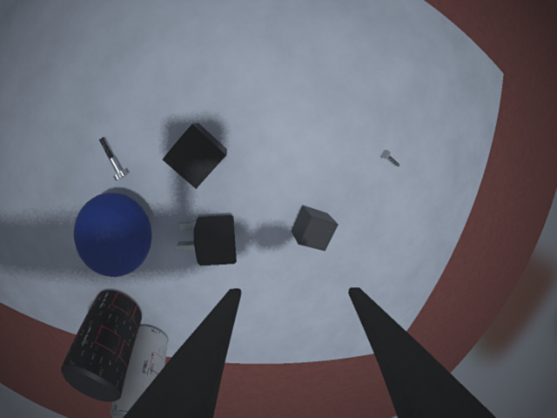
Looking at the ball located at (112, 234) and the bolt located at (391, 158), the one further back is the bolt.
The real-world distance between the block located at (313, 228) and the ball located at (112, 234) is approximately 16.9 cm.
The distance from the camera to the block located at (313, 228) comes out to 22.1 cm.
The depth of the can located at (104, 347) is 16.5 cm.
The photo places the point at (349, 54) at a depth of 19.5 cm.
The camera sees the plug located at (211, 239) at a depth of 19.2 cm.
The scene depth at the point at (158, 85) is 17.6 cm.
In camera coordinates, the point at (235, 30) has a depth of 17.0 cm.
